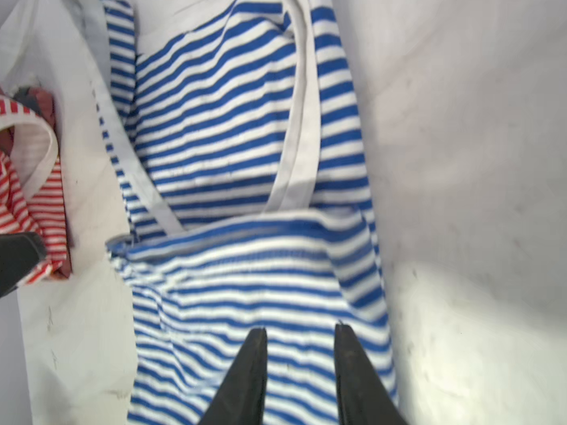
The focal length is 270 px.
(1) Gripper needs to go left or right to reach the striped cloth at [231, 130]?
1. right
2. left
Solution: 2. left
(2) How far should the fingers shift up or down, in the wrist frame, to be in line with the striped cloth at [231, 130]?
1. 4.2 cm down
2. 4.2 cm up
Solution: 2. 4.2 cm up
(3) How far forward, along the gripper's axis, is the striped cloth at [231, 130] from the tips of the jaws?
1. 9.8 cm
2. 22.2 cm
3. 33.4 cm
4. 14.8 cm
Solution: 1. 9.8 cm
